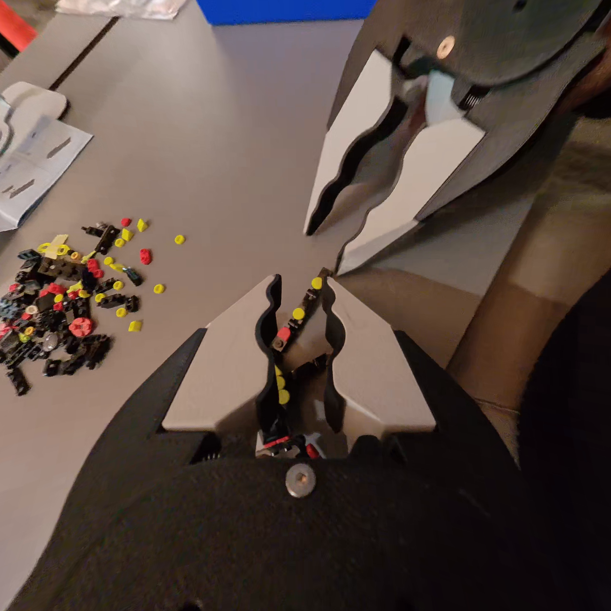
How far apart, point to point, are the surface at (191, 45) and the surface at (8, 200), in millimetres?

282 millimetres.

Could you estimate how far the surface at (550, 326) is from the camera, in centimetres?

14.6 centimetres.

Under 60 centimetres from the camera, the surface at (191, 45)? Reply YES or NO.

YES.

